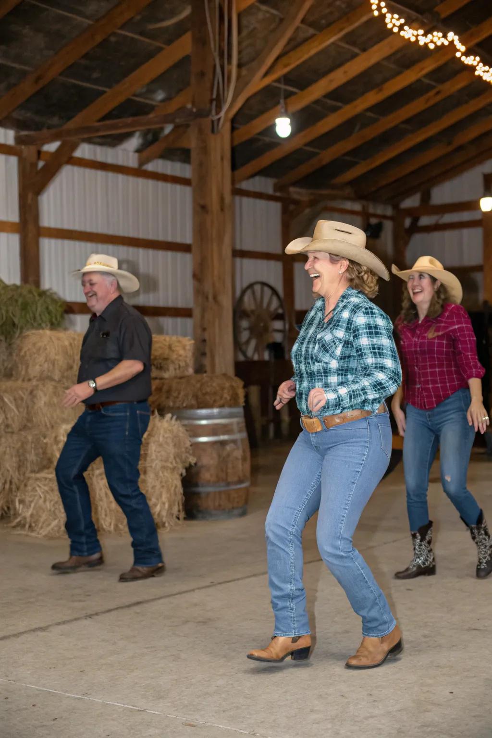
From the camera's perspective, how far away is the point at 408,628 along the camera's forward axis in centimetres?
388

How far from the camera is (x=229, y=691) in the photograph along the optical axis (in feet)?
10.3

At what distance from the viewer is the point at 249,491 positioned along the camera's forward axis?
7.87 metres

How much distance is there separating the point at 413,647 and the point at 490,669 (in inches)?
14.2

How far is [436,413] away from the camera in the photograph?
4586 mm

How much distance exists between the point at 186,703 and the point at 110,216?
31.0ft

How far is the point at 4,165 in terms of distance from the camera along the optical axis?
413 inches

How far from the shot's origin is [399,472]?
9289 mm

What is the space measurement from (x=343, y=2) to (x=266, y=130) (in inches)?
117

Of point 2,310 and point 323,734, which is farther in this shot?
point 2,310

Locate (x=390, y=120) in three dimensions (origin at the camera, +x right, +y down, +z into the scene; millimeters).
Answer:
(2020, -3479, 13680)

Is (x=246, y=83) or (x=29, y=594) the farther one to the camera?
(x=246, y=83)

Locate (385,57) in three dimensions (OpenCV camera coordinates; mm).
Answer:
(1672, -3745, 11750)

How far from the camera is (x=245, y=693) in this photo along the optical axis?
3102 millimetres

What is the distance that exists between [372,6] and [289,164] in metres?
4.98

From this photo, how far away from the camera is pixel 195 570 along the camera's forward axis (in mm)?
5105

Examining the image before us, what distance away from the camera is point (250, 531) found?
629 cm

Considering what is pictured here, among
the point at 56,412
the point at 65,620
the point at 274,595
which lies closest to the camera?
the point at 274,595

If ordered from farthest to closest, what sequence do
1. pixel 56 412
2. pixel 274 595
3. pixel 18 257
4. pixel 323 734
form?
1. pixel 18 257
2. pixel 56 412
3. pixel 274 595
4. pixel 323 734

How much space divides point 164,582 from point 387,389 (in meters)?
2.08

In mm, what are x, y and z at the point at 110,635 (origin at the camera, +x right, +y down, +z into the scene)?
(-531, 1048, 3838)

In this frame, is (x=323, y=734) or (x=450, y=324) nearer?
(x=323, y=734)

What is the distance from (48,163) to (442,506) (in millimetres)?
5961
